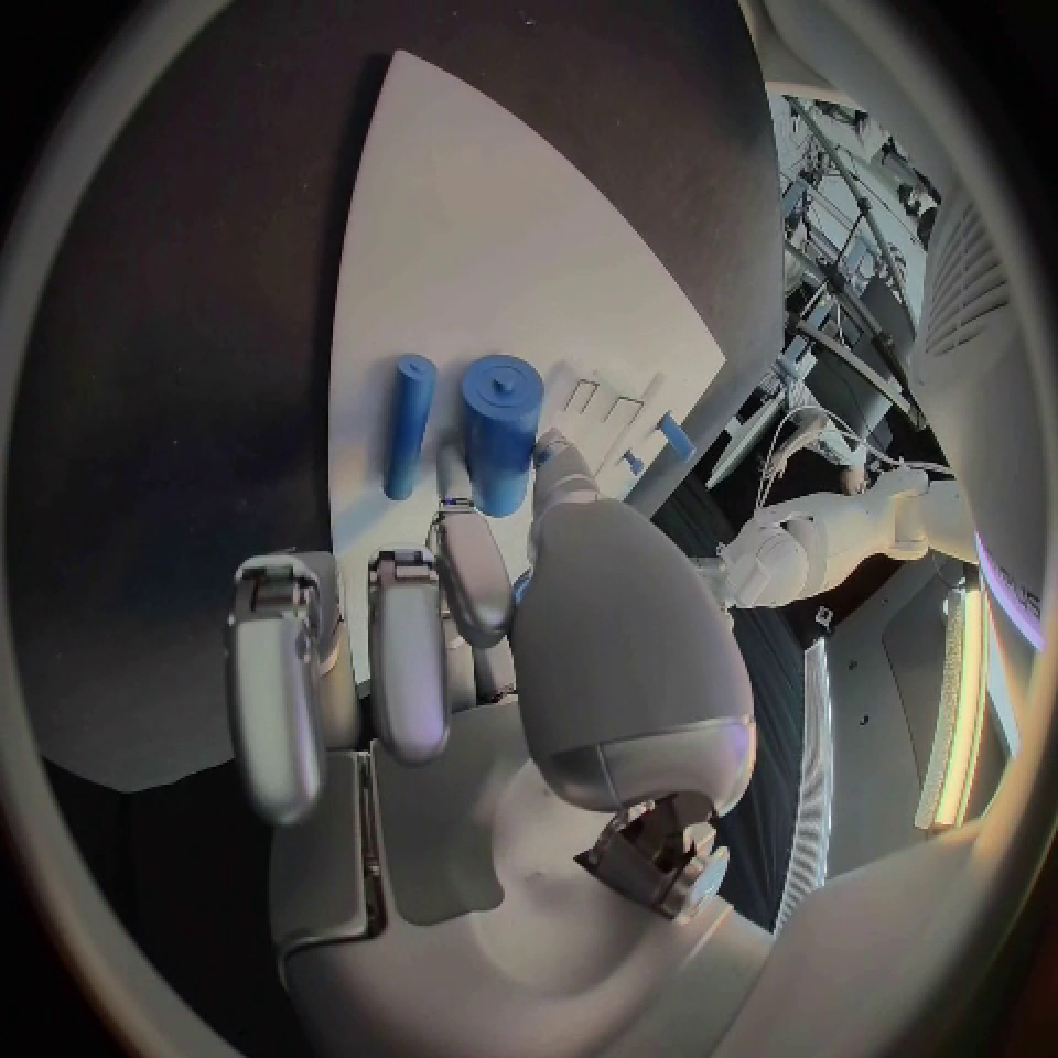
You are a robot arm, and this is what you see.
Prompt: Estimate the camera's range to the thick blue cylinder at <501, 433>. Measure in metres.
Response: Around 0.11 m

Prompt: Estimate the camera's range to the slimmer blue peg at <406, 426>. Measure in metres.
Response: Around 0.10 m

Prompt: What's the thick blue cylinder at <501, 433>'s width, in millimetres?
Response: Around 28 mm

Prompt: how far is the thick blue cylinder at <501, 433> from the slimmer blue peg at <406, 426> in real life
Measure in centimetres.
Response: Around 3 cm

